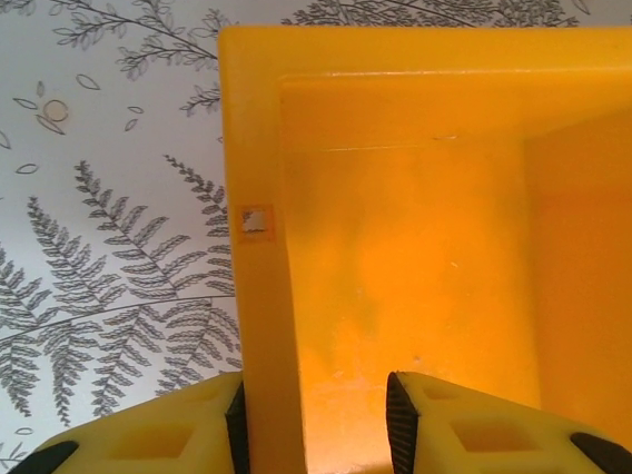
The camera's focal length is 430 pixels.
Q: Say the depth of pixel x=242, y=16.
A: 153 mm
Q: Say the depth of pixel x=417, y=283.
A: 162 mm
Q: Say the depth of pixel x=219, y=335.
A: 154 mm
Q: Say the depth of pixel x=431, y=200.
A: 162 mm
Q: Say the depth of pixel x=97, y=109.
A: 147 mm
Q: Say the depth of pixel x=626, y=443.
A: 140 mm
